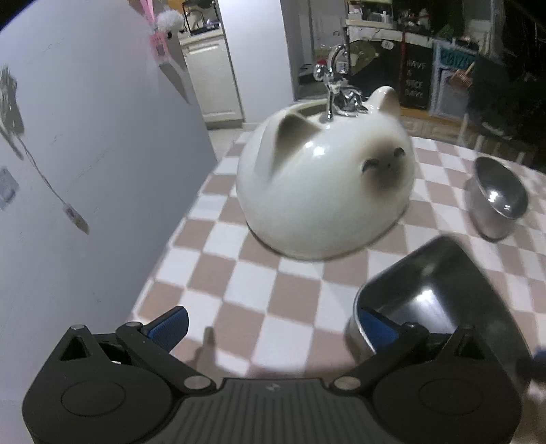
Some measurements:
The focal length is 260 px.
1. depth of the spot at pixel [169, 422]
[cm]
about 4.4 cm
2. Depth to the spot at pixel [223, 116], please. [cm]
about 185.5 cm
3. From where this photo was taken, how far away is the spot at pixel [88, 368]? [cm]
about 5.5 cm
4. What distance separates the spot at pixel [169, 422] from the spot at pixel [223, 116]? [cm]
about 216.3 cm
5. Between the spot at pixel [330, 246] and the spot at pixel [385, 155], what's the distance? [cm]
about 7.8 cm
